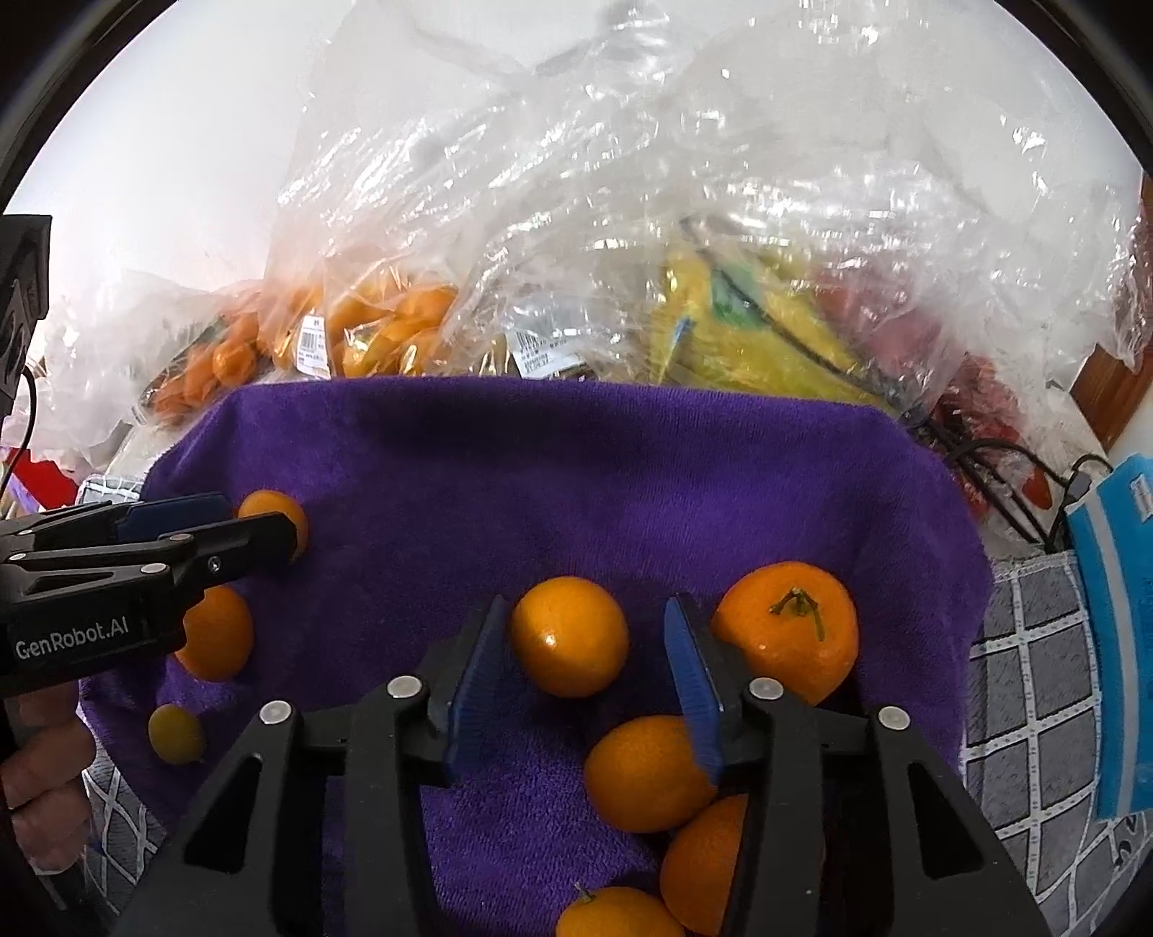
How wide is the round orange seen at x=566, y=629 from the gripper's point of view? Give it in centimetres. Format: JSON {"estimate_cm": 3.1}
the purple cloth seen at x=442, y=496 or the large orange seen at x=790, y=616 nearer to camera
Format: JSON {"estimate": "large orange"}
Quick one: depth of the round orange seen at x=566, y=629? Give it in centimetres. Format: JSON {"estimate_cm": 10.9}
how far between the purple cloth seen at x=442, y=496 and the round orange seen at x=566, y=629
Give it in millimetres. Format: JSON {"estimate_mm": 91}
